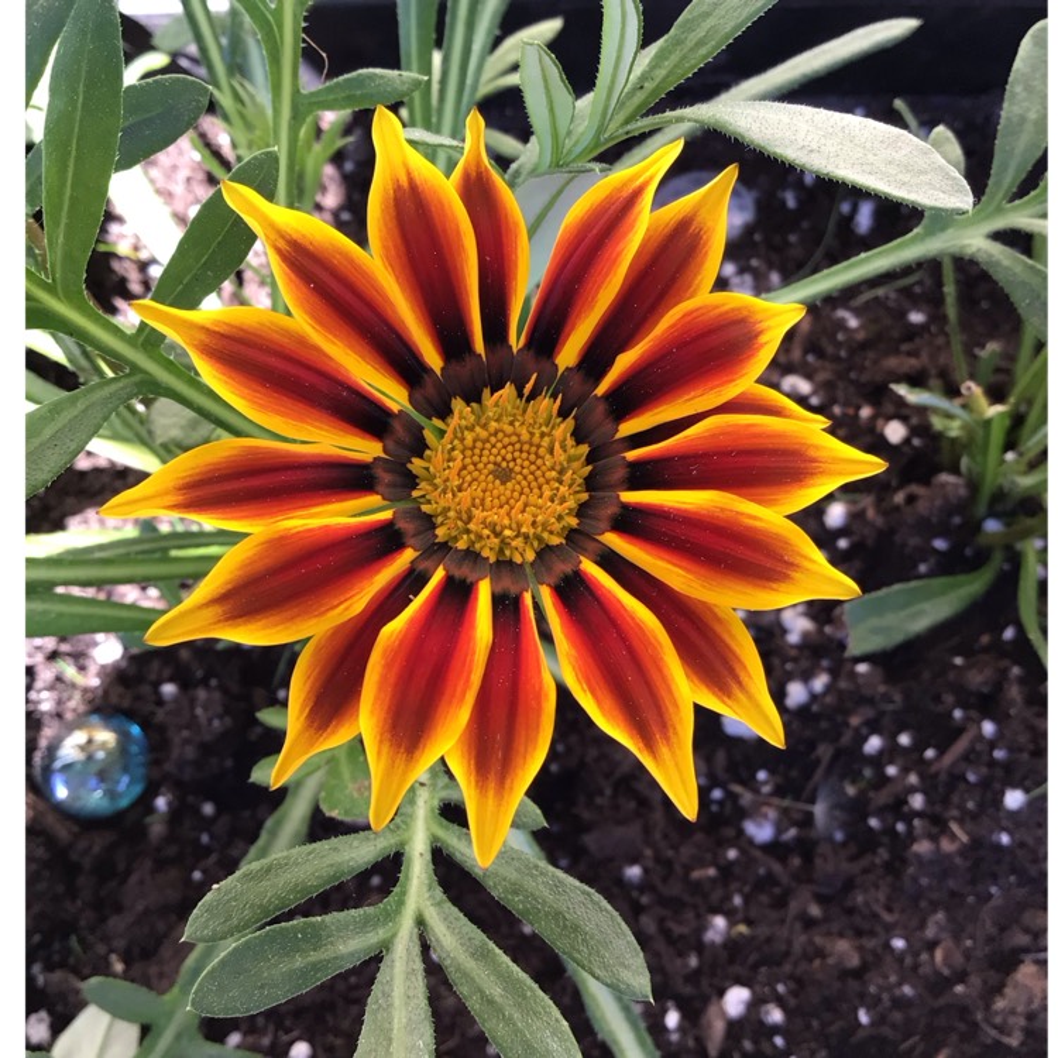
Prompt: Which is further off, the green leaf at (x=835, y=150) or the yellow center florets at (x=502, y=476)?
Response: the yellow center florets

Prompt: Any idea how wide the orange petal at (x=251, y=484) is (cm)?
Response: 1 cm

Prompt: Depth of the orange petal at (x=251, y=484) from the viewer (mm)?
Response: 170 mm

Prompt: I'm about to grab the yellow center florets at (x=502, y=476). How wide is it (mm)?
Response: 21 mm

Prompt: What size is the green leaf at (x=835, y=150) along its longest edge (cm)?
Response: 4 cm

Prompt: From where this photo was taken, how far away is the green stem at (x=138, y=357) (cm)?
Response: 19 cm

